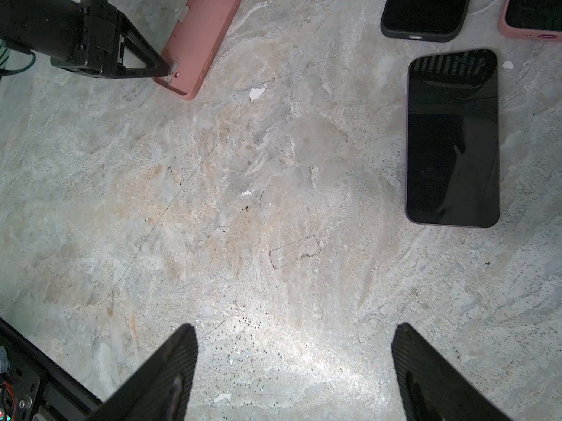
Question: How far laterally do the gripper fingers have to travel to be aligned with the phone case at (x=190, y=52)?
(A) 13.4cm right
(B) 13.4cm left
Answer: B

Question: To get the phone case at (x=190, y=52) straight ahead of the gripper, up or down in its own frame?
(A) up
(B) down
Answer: A

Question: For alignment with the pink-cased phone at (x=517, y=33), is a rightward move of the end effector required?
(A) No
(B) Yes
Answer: B

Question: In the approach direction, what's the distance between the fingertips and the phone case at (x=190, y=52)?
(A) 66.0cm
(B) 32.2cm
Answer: B

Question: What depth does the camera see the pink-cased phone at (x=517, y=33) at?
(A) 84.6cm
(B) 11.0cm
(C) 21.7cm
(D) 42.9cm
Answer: C

